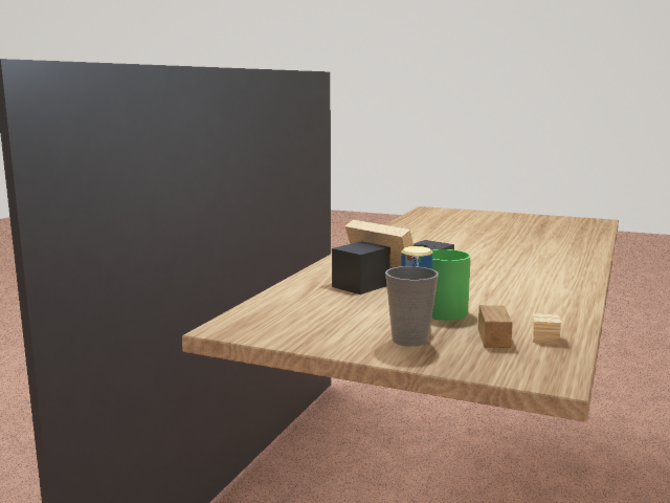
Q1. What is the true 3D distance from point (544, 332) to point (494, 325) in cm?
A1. 9

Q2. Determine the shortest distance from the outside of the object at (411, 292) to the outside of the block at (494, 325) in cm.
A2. 8

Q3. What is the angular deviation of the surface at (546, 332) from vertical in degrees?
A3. 0

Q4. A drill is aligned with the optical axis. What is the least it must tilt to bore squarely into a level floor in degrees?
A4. 77

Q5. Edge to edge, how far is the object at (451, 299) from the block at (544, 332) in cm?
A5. 13

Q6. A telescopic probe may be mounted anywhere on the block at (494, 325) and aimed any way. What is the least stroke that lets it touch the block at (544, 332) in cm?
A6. 4

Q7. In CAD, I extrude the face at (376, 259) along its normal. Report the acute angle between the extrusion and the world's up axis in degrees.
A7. 90

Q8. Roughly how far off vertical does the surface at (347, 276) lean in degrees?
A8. 0

